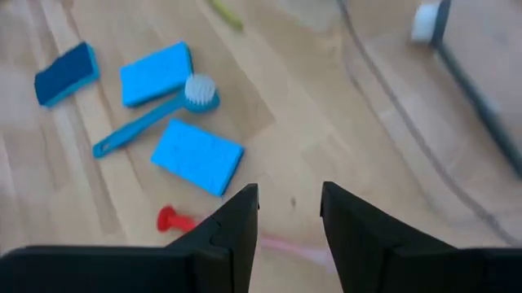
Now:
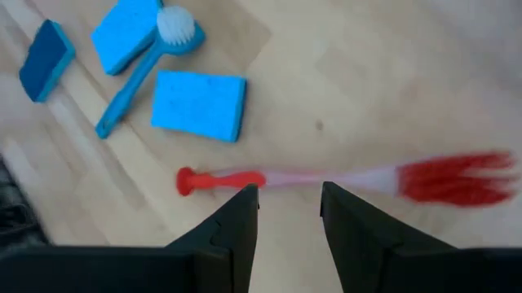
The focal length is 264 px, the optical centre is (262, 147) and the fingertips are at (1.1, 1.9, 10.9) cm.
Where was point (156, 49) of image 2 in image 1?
[175, 101]
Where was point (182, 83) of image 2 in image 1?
[189, 135]
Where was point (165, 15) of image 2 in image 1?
[194, 79]
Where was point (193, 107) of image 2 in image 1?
[193, 157]
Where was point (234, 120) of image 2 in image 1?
[225, 178]
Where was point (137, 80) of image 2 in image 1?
[150, 119]
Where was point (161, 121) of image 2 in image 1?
[160, 160]
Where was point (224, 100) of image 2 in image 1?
[221, 160]
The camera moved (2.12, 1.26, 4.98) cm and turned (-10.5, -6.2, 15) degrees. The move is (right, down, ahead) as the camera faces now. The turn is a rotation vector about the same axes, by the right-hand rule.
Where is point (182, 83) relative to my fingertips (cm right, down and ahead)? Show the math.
Match in image 1: (189, 135)
Lens distortion: small
With the camera's turn undone = (189, 135) rotated by (10.5, 6.2, -15) degrees = (211, 103)
Parallax in x = 211 - 182 = 29 px
Pixels from centre = 211 - 262 = -51 px
Depth = (focal length · move right - pixels from centre · move ahead) / parallax = (264 · 2.12 - (-51) · 4.98) / 29 = (559.68 - (-253.98)) / 29 = 813.66 / 29 = 28.1 cm
Right of the camera = (x - centre x) · depth / focal length = (182 - 262) · 28.1 / 264 = -8.5 cm
Down from the camera = (y - centre y) · depth / focal length = (83 - 147) · 28.1 / 264 = -6.8 cm
Offset = (right, down, depth) - fingertips = (-8.5, -6.8, 28.1) - (1.1, 1.9, 10.9) = (-9.6, -8.7, 17.2) cm
Would the fingertips close on that exact spot? no
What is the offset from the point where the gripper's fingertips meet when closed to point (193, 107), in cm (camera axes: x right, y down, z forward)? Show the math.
Match in image 1: (193, 157)
Lens distortion: small
With the camera's turn undone = (193, 157) rotated by (10.5, 6.2, -15) degrees = (221, 123)
Parallax in x = 221 - 193 = 28 px
Pixels from centre = 221 - 262 = -41 px
Depth = (focal length · move right - pixels from centre · move ahead) / parallax = (264 · 2.12 - (-41) · 4.98) / 28 = (559.68 - (-204.18)) / 28 = 763.86 / 28 = 27.3 cm
Right of the camera = (x - centre x) · depth / focal length = (193 - 262) · 27.3 / 264 = -7.1 cm
Down from the camera = (y - centre y) · depth / focal length = (107 - 147) · 27.3 / 264 = -4.1 cm
Offset = (right, down, depth) - fingertips = (-7.1, -4.1, 27.3) - (1.1, 1.9, 10.9) = (-8.2, -6.0, 16.4) cm
Would the fingertips close on that exact spot? no
